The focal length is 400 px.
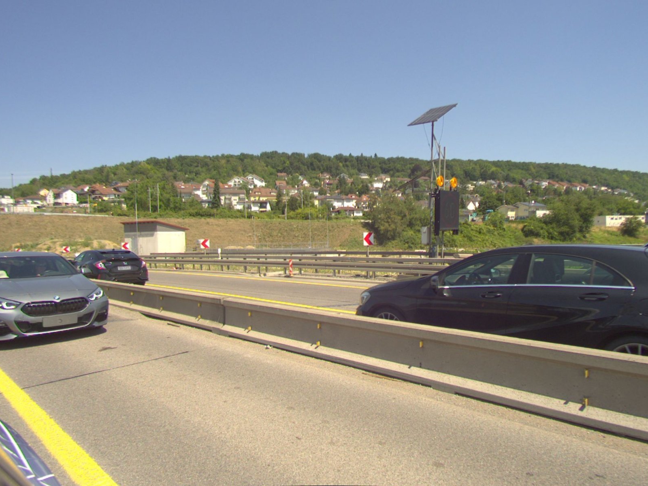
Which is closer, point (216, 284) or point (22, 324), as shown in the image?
point (22, 324)

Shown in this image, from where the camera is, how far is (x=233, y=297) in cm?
1212

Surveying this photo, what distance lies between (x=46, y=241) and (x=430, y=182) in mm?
86398

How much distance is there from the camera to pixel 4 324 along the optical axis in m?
6.84

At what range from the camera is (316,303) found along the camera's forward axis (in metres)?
10.5

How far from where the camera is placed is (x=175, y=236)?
52.8 metres

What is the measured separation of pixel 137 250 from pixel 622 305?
2143 inches

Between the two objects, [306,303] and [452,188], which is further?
[452,188]

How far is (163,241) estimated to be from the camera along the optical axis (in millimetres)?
51010

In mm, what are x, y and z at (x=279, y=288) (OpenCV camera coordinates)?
(-1565, 1581, 14292)

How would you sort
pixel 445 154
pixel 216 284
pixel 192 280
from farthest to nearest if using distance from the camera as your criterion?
pixel 192 280 > pixel 216 284 > pixel 445 154

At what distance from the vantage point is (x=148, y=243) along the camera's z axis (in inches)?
1997

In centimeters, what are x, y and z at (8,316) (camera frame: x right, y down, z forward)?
(-525, 118, 685)

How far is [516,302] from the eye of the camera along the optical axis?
4.23 meters

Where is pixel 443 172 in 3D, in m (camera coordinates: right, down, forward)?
(4.23, -2.43, 14.23)

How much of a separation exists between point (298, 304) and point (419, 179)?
7512mm

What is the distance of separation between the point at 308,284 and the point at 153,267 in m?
5.48

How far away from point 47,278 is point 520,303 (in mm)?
8108

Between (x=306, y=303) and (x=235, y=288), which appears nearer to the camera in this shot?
(x=306, y=303)

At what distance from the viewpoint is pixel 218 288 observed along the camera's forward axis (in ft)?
49.1

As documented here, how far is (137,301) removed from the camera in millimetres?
9121

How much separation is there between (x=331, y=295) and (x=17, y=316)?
24.7ft

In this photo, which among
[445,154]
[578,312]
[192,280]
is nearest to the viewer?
[578,312]
